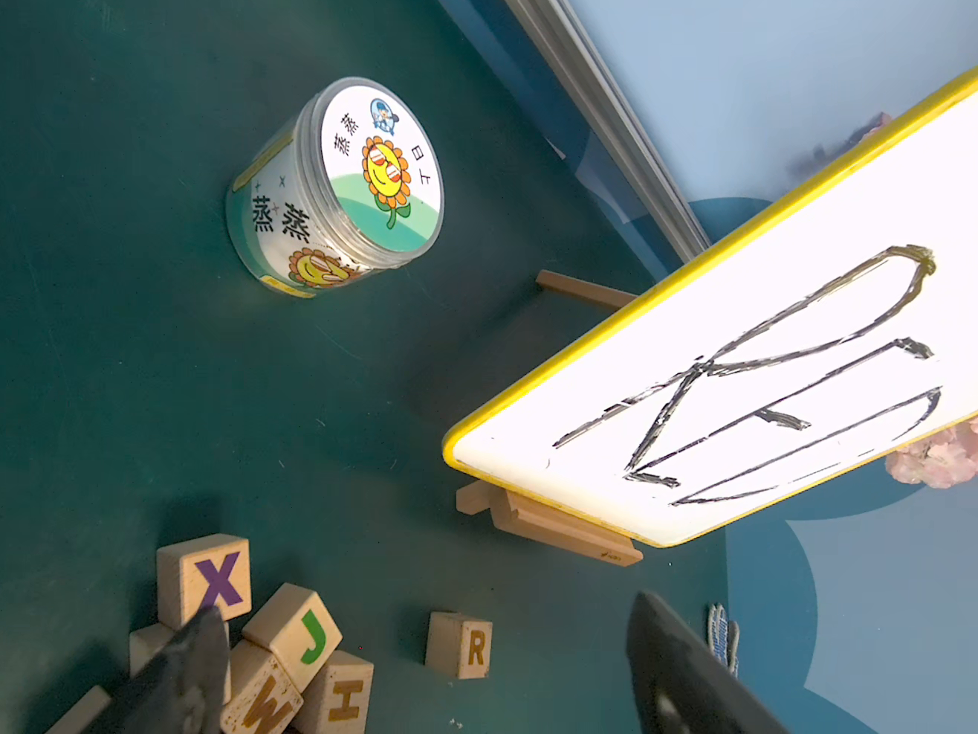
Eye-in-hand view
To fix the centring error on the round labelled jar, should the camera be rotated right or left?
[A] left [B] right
A

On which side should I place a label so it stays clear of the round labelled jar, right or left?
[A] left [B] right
B

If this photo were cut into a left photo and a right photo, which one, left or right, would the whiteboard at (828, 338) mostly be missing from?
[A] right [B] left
B

